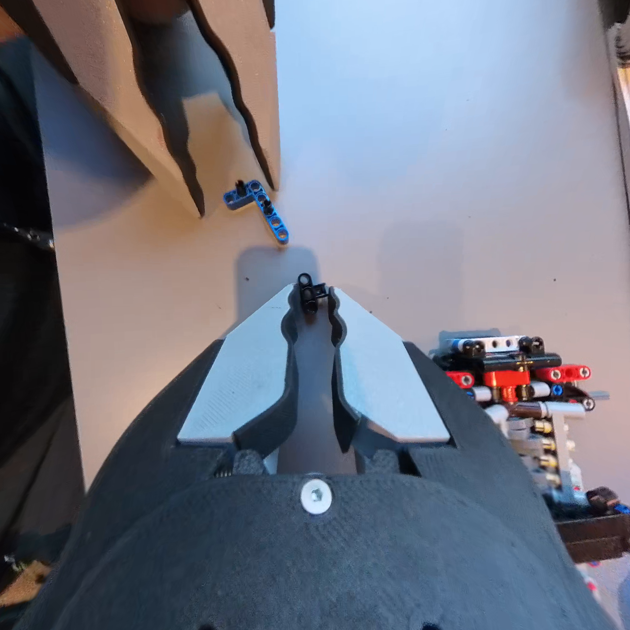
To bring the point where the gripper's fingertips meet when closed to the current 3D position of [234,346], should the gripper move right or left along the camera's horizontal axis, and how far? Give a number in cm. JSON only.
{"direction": "left", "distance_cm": 2.8}

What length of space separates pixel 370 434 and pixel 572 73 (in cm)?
28.1

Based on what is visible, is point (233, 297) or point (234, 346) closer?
point (234, 346)

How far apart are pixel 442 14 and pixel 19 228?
0.32 m

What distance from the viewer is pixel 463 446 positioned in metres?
0.06

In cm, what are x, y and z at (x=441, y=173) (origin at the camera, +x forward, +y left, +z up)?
(17.0, -8.1, 9.1)

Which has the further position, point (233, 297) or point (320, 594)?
point (233, 297)

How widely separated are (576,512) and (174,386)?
17.4 centimetres

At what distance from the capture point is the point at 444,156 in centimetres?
17.1

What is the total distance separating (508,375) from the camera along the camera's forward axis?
0.438 ft

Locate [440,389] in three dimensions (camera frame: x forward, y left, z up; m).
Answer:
(0.077, -0.037, -0.022)

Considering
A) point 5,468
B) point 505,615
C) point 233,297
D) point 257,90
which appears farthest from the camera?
point 5,468

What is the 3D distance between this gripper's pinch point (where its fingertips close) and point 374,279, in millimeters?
39

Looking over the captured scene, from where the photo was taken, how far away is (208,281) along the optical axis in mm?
153

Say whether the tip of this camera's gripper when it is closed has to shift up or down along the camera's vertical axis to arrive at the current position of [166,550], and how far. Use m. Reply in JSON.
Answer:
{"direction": "down", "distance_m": 0.052}

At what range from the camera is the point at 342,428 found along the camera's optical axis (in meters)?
0.07

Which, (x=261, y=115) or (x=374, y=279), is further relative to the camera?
(x=374, y=279)

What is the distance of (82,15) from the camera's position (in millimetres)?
90

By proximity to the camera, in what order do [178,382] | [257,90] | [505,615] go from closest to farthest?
[505,615] → [178,382] → [257,90]

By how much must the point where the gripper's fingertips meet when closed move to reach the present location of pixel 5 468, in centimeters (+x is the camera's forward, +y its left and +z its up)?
(5.9, 24.8, -13.7)

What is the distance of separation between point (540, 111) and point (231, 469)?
271mm

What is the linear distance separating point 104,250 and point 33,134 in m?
0.22

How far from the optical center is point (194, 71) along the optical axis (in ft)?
0.53

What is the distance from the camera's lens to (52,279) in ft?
0.64

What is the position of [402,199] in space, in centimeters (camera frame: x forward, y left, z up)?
(16.7, -5.5, 7.3)

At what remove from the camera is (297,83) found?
6.57 inches

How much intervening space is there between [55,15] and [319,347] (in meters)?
0.16
